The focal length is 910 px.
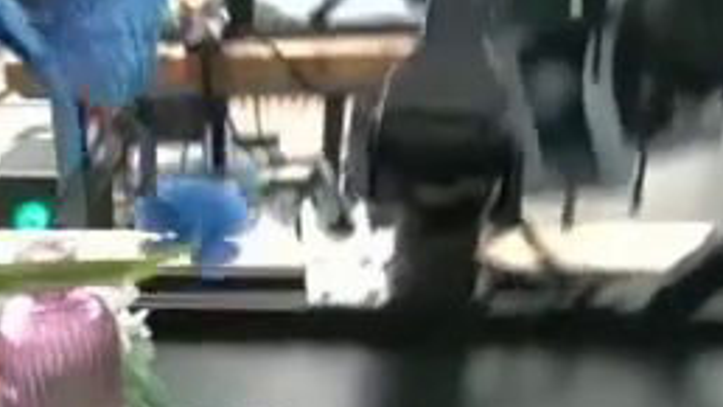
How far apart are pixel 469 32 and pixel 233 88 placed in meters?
1.102

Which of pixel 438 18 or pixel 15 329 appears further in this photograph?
pixel 438 18

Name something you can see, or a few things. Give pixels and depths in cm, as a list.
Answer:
- pink vase (68, 397): 39.5 cm

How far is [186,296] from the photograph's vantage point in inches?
24.21

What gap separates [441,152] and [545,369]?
142mm

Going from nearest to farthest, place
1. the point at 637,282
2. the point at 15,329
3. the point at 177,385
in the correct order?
the point at 15,329 → the point at 177,385 → the point at 637,282

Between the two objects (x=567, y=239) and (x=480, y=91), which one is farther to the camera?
(x=567, y=239)

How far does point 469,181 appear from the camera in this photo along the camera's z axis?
56.4 cm

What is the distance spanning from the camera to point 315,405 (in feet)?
1.687

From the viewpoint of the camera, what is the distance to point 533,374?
55.8cm

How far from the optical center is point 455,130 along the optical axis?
21.91 inches

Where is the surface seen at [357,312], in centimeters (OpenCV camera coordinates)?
(-0.4, 7.1, 59.8)

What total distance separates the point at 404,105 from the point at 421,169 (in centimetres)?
3.9

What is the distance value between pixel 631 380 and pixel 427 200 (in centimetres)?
15.6

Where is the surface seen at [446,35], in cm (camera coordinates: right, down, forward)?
(4.7, -9.9, 58.4)

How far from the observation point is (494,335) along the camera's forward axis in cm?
60.2

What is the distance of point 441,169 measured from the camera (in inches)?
22.10

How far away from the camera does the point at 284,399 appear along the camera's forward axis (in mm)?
516
